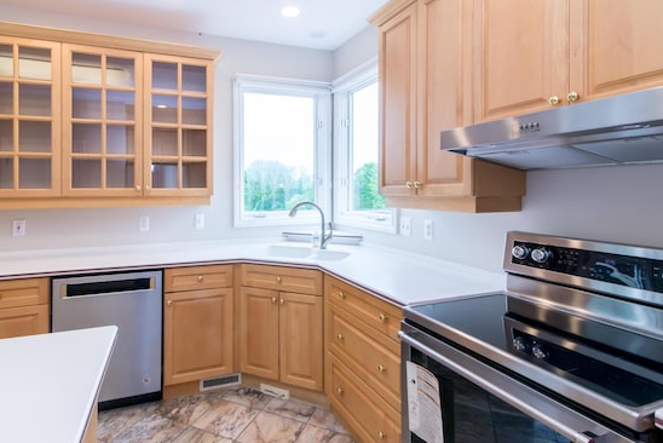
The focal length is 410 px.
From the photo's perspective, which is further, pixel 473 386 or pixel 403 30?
pixel 403 30

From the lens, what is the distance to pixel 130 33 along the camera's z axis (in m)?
2.99

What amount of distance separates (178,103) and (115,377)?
1.84m

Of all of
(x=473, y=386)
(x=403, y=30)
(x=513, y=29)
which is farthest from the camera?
(x=403, y=30)

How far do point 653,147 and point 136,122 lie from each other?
2.75m

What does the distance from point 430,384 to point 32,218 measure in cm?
275

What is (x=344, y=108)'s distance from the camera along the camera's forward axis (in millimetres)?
3506

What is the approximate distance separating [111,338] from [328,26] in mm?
2681

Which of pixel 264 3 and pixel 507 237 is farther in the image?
pixel 264 3

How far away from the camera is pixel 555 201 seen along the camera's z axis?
178 cm

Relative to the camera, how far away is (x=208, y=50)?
2.91 meters

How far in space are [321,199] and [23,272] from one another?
2204 mm

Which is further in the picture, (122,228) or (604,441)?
(122,228)

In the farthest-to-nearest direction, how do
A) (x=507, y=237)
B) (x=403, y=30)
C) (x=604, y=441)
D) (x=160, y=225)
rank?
(x=160, y=225), (x=403, y=30), (x=507, y=237), (x=604, y=441)

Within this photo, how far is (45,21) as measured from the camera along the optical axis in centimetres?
275

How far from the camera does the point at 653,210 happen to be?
1454mm

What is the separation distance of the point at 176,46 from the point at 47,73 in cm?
81

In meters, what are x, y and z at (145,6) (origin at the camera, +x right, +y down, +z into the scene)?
(-1.24, -1.43, 2.72)

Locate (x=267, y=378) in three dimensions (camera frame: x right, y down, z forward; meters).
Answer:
(-0.43, 1.05, 2.74)

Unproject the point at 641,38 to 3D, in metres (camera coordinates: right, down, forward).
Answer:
(0.85, -0.50, 1.18)

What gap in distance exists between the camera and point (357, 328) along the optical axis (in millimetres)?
2141

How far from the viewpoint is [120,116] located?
9.01ft

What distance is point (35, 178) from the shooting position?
2538mm
